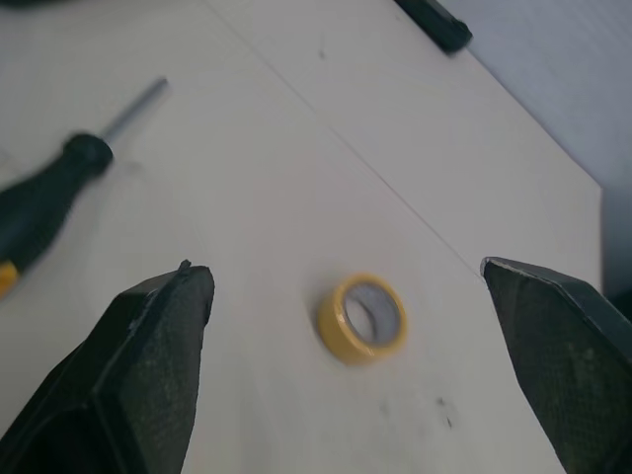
Going straight from the surface at x=57, y=201 to the surface at x=280, y=382 covers 0.119 metres.
Looking through the camera, the surface at x=57, y=201 is about 0.153 metres away.
The estimated distance from the surface at x=378, y=408 to the surface at x=199, y=300 is 0.137 metres.
Between the surface at x=277, y=85 and the surface at x=374, y=378, the more distant from the lens is the surface at x=277, y=85.
The scene depth at the surface at x=199, y=300 is 0.091 metres.
